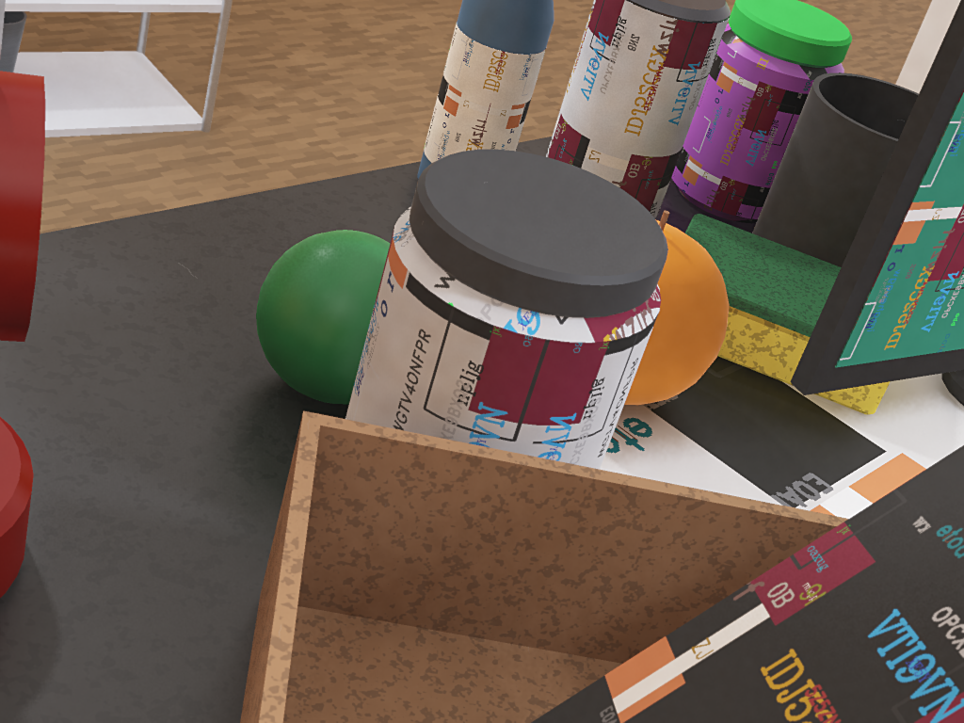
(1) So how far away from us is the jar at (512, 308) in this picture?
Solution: The jar at (512, 308) lies at roughly 43.9 centimeters from the camera.
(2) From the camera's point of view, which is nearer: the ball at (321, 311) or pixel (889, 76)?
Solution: Of the ball at (321, 311) and pixel (889, 76), the shallower in depth is the ball at (321, 311).
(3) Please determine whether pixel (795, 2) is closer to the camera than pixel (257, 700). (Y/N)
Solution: N.
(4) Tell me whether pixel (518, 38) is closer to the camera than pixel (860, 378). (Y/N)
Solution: N.
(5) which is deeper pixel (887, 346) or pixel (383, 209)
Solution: Measured from the camera, the farther of pixel (887, 346) and pixel (383, 209) is pixel (383, 209).
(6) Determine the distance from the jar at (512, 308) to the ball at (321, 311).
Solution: The segment joining the jar at (512, 308) and the ball at (321, 311) has a length of 11.8 centimeters.
